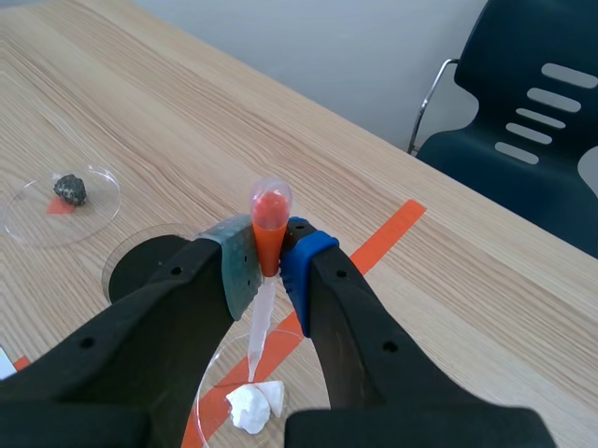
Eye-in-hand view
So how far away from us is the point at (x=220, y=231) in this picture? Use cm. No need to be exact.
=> The depth is 10 cm.
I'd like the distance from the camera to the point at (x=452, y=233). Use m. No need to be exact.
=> 0.33 m.
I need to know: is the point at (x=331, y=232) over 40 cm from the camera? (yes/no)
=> No.
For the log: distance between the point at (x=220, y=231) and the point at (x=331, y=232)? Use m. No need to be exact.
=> I get 0.23 m.
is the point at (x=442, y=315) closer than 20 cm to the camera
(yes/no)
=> No.
